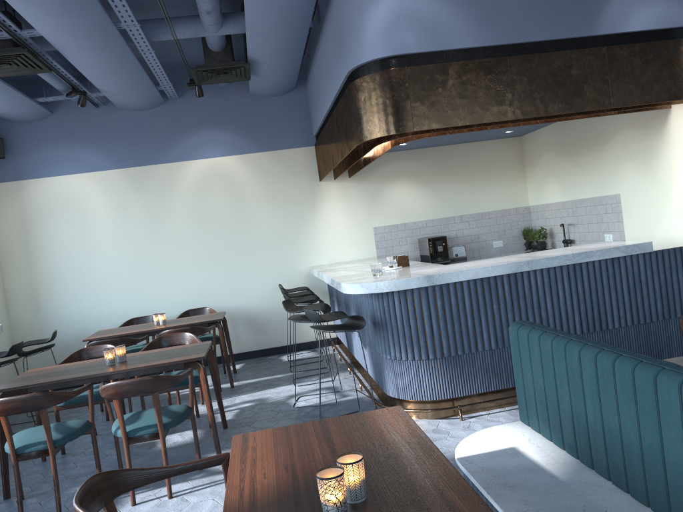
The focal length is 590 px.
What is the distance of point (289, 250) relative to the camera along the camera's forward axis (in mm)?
7864

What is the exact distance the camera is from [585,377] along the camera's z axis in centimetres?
225

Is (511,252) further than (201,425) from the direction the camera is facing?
Yes

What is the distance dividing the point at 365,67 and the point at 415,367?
7.82ft

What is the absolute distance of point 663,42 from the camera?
4.86m

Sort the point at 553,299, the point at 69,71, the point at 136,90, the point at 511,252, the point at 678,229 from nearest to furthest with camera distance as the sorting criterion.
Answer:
the point at 553,299 < the point at 678,229 < the point at 136,90 < the point at 69,71 < the point at 511,252

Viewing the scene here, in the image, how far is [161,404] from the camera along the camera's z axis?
6.07 m

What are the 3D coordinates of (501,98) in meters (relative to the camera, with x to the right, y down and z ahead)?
(1.27, -1.25, 4.68)

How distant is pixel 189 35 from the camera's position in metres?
5.69

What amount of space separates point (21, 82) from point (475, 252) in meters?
6.27

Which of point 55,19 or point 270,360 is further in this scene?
point 270,360

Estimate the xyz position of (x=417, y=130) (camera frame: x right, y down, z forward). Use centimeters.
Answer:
(59, -98, 459)

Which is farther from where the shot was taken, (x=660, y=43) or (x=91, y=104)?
(x=91, y=104)

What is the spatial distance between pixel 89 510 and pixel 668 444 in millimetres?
1855

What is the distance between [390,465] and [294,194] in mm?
6216

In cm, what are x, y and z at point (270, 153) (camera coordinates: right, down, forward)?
(-94, -136, 780)

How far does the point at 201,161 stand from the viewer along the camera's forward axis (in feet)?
25.2

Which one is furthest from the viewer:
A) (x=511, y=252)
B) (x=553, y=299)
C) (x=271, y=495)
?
(x=511, y=252)

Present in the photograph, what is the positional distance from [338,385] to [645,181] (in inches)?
143

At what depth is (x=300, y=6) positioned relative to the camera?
4895mm

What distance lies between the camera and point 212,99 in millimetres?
7678

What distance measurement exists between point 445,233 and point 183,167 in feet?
11.9

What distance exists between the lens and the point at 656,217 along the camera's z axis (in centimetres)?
573
